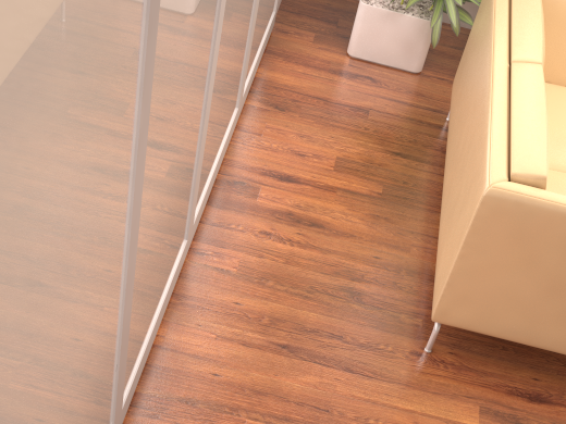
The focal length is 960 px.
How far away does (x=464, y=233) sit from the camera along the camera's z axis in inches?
135

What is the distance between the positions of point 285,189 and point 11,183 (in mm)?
2993

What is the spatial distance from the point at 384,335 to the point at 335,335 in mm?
203

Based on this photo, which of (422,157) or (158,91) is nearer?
(158,91)

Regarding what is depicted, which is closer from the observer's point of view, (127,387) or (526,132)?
(127,387)

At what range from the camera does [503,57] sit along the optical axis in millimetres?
4016

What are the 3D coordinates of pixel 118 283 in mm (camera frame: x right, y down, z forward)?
(-434, 187, 2534)

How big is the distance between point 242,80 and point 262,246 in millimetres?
879

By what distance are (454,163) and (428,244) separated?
375 millimetres

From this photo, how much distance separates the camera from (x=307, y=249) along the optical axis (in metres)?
4.12

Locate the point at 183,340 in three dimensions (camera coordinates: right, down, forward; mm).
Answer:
(-372, 477, 3558)

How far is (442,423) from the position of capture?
3465 mm

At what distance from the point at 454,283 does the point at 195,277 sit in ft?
3.37

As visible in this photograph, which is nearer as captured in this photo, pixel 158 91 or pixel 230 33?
pixel 158 91

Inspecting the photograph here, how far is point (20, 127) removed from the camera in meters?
1.45

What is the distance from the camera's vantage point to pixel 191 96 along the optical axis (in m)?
3.08

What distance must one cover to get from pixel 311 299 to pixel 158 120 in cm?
147

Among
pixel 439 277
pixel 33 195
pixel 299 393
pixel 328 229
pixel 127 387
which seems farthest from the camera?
pixel 328 229

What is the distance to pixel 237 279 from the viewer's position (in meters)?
3.88

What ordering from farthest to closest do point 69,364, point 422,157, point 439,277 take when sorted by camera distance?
point 422,157 → point 439,277 → point 69,364

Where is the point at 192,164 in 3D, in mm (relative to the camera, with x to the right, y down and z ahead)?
(-322, -163, 3487)

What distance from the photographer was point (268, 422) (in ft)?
10.9

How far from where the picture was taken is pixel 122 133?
2.18 m
